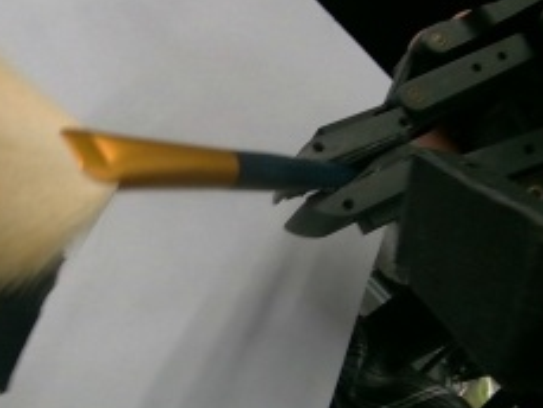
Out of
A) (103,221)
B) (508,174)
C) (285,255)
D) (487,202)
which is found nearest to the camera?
(487,202)

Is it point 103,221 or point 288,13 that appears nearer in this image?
point 103,221

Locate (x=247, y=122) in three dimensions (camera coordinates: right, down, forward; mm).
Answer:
(-17, -53, 337)

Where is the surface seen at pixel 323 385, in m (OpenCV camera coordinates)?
(0.026, 0.093, 0.265)

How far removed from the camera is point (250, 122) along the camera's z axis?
0.338m

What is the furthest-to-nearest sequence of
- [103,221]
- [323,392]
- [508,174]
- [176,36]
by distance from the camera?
[176,36] → [323,392] → [103,221] → [508,174]

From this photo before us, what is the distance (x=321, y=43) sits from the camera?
0.478 metres

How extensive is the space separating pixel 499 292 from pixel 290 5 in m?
0.437

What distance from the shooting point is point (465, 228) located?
0.302 feet

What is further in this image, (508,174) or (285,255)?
(285,255)

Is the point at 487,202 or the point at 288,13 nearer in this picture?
the point at 487,202

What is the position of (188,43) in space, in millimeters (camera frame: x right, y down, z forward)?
(-55, -104, 337)

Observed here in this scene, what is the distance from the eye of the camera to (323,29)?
499mm

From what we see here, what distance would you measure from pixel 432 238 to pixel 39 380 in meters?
0.144

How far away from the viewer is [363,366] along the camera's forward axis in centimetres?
36.0

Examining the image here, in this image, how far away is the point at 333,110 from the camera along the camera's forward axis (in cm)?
42.4

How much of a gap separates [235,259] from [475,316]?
18.6 centimetres

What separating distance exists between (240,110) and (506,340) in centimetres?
27.4

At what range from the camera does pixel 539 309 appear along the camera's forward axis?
80 millimetres

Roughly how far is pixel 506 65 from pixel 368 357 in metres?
0.246

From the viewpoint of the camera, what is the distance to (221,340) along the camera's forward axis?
235mm

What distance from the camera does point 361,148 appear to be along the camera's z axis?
0.159 meters

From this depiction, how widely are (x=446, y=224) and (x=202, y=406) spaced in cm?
15.2
